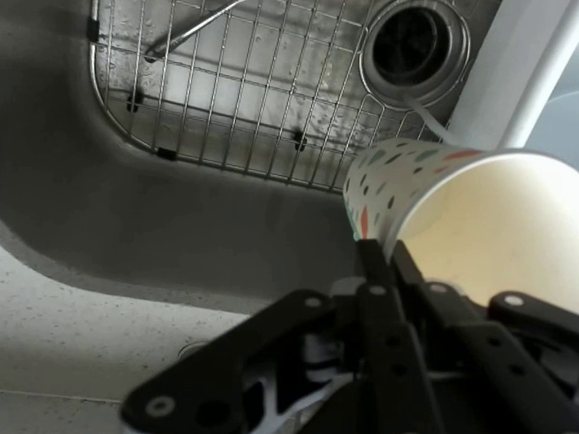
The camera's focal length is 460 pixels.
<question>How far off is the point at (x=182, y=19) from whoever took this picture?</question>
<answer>I'd say 465 millimeters.</answer>
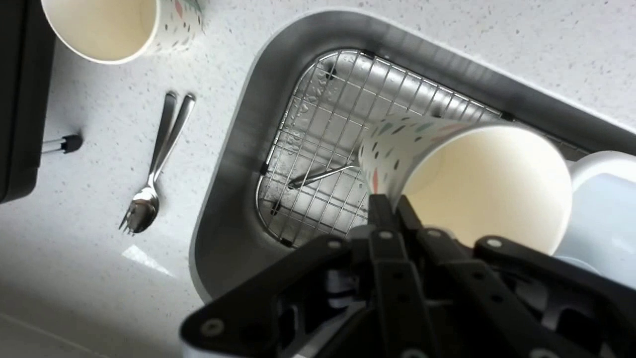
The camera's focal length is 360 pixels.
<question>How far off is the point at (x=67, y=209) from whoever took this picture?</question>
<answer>I'd say 438 millimeters.</answer>
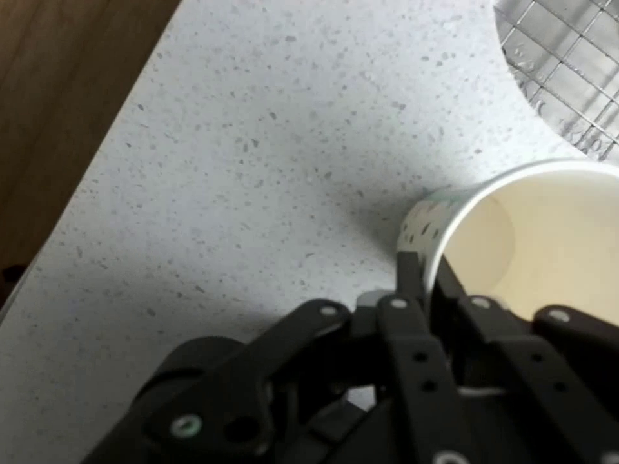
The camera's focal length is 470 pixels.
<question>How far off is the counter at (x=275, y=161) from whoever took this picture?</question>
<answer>I'd say 253 millimeters.</answer>
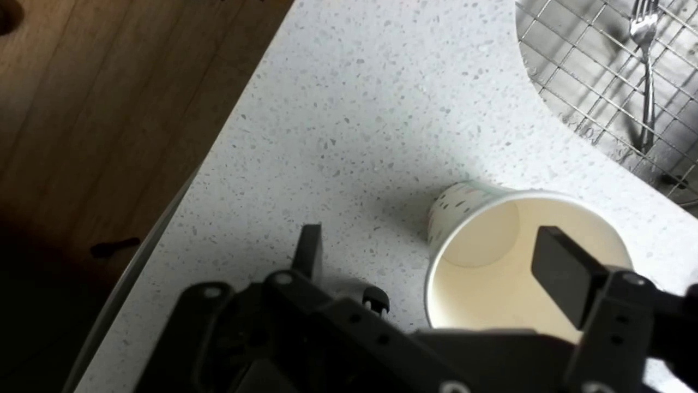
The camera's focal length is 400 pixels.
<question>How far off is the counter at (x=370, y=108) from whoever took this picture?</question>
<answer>I'd say 266 millimeters.</answer>
